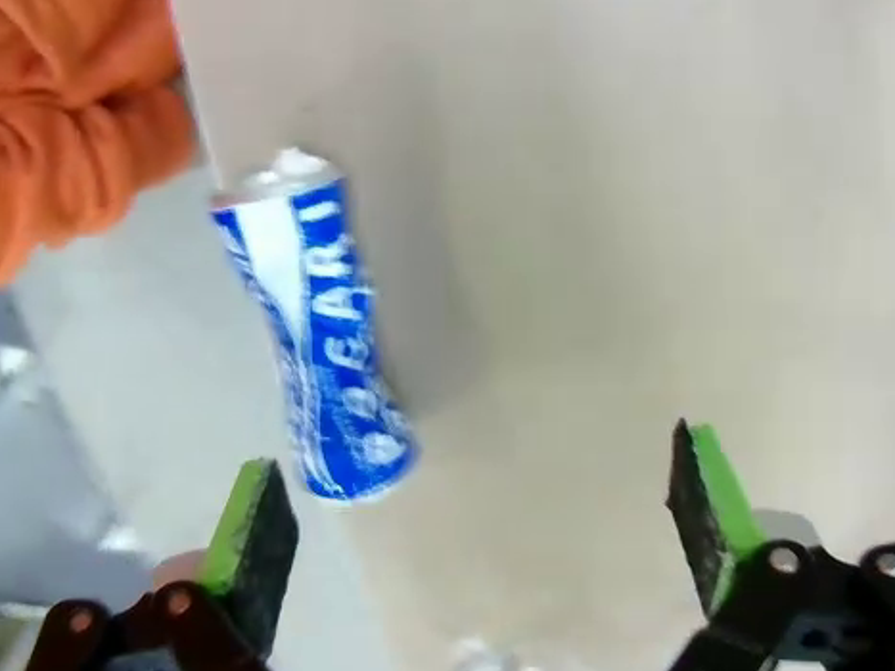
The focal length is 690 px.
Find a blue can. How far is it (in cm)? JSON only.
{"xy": [311, 344], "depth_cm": 25.0}
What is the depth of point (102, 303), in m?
1.35
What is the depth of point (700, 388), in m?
0.28
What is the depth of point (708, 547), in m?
0.11
